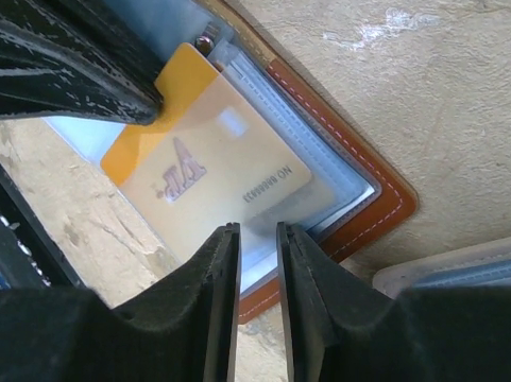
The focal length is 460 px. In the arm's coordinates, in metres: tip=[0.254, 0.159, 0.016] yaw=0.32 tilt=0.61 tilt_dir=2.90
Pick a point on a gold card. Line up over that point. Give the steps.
Gold card: pixel (204, 167)
Going straight down, the gripper lands at: (264, 212)
Gap right in the picture ≈ -0.024 m
Gap up in the picture ≈ 0.010 m
Picture right, in the arm's axes = (cos(yaw), sin(yaw)) = (cos(0.32), sin(0.32)) = (0.949, 0.315)
Picture up, in the arm's axes = (-sin(yaw), cos(yaw)) = (-0.315, 0.949)
Move = gap right × picture right + gap up × picture up = -0.024 × (0.949, 0.315) + 0.010 × (-0.315, 0.949) = (-0.026, 0.002) m
Target = tip + move = (0.254, 0.159) + (-0.026, 0.002) = (0.228, 0.161) m
Length of the move = √((-0.026)² + 0.002²) = 0.026 m
Already lined up (within 0.02 m)? 0.026 ≥ 0.02, so no
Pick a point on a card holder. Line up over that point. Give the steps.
Card holder: pixel (170, 7)
Going straight down, the gripper lands at: (264, 212)
Gap right in the picture ≈ -0.036 m
Gap up in the picture ≈ 0.060 m
Picture right, in the arm's axes = (cos(yaw), sin(yaw)) = (cos(0.32), sin(0.32)) = (0.949, 0.315)
Picture up, in the arm's axes = (-sin(yaw), cos(yaw)) = (-0.315, 0.949)
Move = gap right × picture right + gap up × picture up = -0.036 × (0.949, 0.315) + 0.060 × (-0.315, 0.949) = (-0.053, 0.046) m
Target = tip + move = (0.254, 0.159) + (-0.053, 0.046) = (0.201, 0.205) m
Length of the move = √((-0.053)² + 0.046²) = 0.070 m
Already lined up (within 0.02 m)? 0.070 ≥ 0.02, so no
